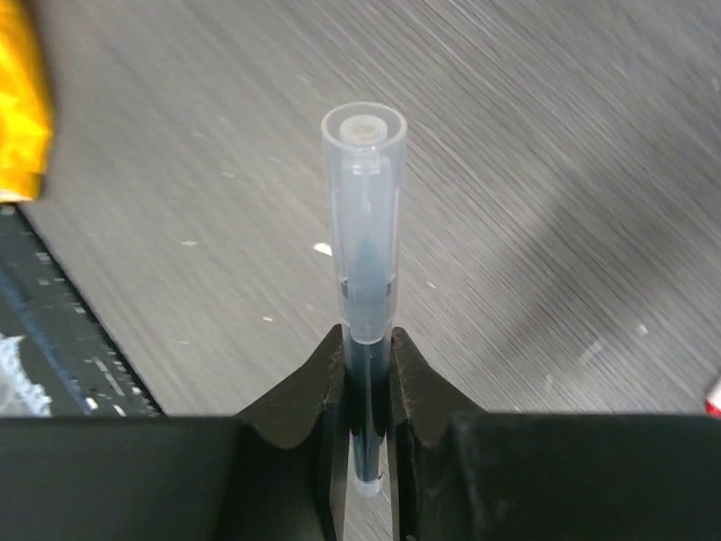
<question>farther from camera: the point at x=293, y=103 or the point at x=345, y=168?</question>
<answer>The point at x=293, y=103</answer>
<question>How much further from the lens than the point at x=269, y=404 is the point at x=42, y=294 in inches?</question>
<answer>12.9 inches</answer>
<question>What distance separates the point at x=177, y=286 from the camera in inches?</question>
<answer>13.6 inches</answer>
